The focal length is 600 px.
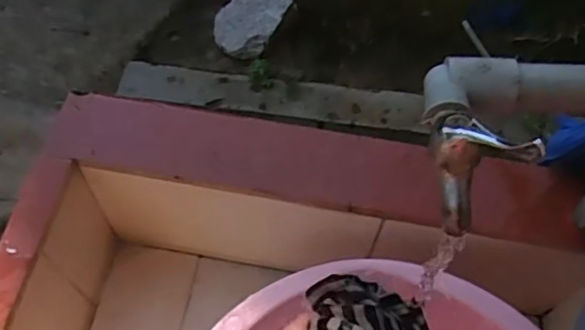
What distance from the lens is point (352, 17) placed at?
1680mm

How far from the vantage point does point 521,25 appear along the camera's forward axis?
5.492 ft

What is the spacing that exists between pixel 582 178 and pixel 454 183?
0.889 feet

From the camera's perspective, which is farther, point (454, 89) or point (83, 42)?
point (83, 42)

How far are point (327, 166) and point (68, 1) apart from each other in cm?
137.6

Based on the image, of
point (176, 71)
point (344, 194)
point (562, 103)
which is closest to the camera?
point (562, 103)

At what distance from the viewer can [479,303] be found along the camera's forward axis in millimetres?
526

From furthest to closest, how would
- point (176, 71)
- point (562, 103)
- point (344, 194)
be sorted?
point (176, 71) > point (344, 194) > point (562, 103)

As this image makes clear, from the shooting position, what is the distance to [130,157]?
57.3 cm

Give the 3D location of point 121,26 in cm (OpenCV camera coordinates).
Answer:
(-47.6, -38.6, 164.0)

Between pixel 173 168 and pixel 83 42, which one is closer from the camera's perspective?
pixel 173 168

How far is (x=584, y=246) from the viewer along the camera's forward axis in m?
0.54

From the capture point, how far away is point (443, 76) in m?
0.39

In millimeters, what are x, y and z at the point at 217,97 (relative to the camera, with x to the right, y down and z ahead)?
(-192, -172, 1514)

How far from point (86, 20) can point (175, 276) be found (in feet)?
3.90

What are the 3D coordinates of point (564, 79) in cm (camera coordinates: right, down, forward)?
(17.5, -5.5, 38.5)

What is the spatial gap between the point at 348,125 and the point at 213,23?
1.506ft

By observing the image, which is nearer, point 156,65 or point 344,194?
point 344,194

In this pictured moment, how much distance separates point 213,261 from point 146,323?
3.98 inches

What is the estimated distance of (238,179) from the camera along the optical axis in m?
0.56

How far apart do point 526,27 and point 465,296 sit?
4.356ft

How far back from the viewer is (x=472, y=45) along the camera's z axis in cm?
167.3

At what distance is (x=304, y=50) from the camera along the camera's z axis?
61.50 inches
